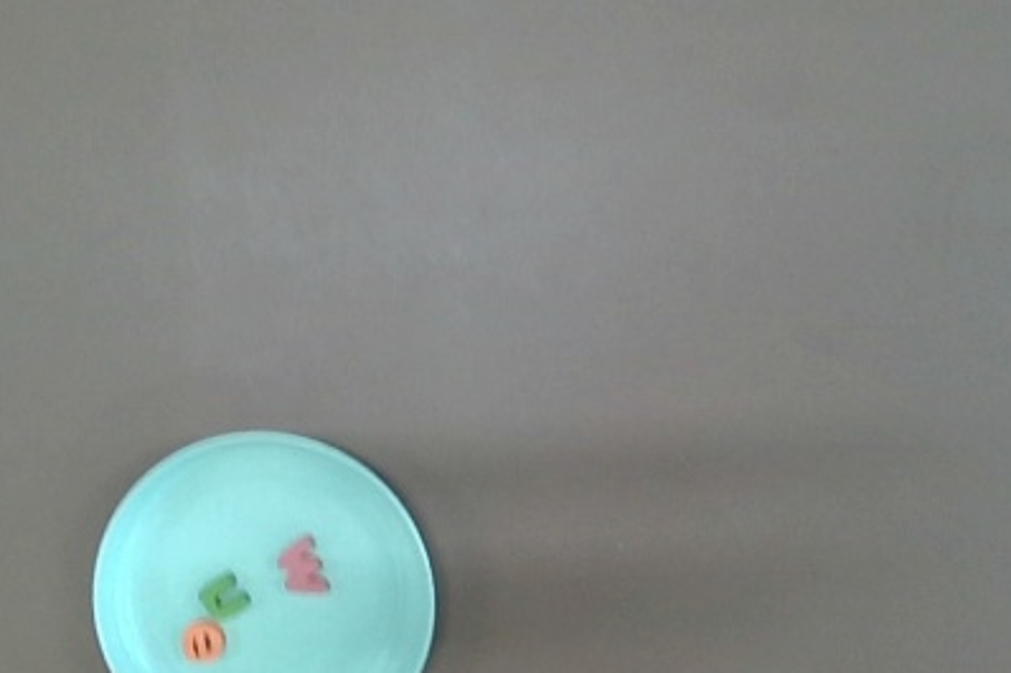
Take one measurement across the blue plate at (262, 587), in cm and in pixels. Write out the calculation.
Physical span ~ 19.7 cm
Opposite edges: (95, 600), (433, 600)
Span in the image = 433 - 95 = 338 px
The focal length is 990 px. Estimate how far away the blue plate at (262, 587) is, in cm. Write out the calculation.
Distance from the camera = focal length * physical span / span in the image = 990 * 19.7 / 338 = 57.7 cm
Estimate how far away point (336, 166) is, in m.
0.569
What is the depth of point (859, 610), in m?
0.582
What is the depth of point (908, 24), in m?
0.553
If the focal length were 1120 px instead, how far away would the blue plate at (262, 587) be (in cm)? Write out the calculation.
Distance from the camera = focal length * physical span / span in the image = 1120 * 19.7 / 338 = 65.3 cm
